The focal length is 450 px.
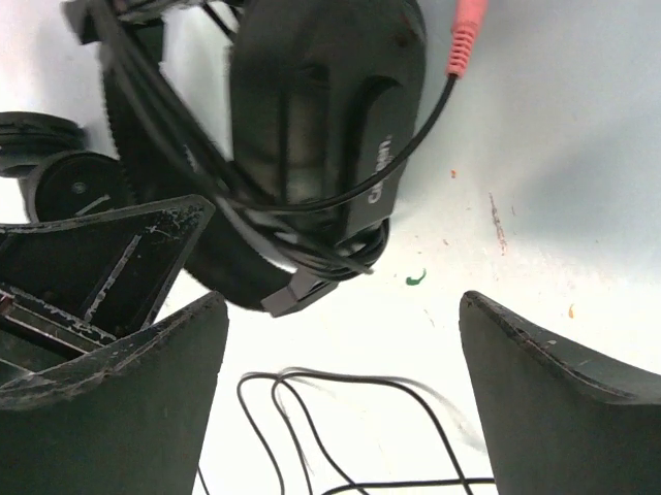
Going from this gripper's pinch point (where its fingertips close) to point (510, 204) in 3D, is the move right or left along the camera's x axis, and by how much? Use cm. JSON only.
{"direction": "right", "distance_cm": 6.0}

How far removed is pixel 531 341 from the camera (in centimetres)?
9.5

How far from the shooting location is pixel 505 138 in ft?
0.490

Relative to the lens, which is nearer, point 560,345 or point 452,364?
point 560,345

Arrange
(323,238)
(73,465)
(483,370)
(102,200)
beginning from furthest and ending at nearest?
(102,200), (323,238), (483,370), (73,465)

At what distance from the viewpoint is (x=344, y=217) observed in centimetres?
14.2

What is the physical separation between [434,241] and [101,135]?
0.269 meters

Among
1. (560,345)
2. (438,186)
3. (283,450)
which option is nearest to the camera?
(560,345)

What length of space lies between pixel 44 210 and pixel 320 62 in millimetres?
238

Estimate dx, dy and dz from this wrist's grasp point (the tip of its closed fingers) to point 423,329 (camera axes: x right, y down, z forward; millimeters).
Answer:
(39, 19, 52)

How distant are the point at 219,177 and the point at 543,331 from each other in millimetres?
100

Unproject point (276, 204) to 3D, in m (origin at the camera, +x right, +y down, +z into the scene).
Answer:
(-0.016, -0.013, 0.133)

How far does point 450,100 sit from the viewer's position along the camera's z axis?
0.157 metres

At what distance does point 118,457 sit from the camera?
80 millimetres

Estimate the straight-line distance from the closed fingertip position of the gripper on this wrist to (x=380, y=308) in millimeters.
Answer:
68

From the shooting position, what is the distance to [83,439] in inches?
2.73

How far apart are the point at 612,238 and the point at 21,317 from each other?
0.218 m

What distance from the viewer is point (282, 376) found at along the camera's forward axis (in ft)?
0.934

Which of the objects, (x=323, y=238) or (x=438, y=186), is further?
(x=438, y=186)

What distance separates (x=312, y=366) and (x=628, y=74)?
209 mm

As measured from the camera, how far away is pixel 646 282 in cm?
13.7

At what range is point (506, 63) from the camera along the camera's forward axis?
141 millimetres

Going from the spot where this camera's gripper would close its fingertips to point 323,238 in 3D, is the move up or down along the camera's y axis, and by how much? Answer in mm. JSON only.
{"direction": "up", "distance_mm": 21}

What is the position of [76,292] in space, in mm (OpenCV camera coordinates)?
(-107, 19, 189)

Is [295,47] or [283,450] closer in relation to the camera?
[295,47]

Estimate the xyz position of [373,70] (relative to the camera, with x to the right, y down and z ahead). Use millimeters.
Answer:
(12, -50, 125)

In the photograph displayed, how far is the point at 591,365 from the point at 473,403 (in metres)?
0.127
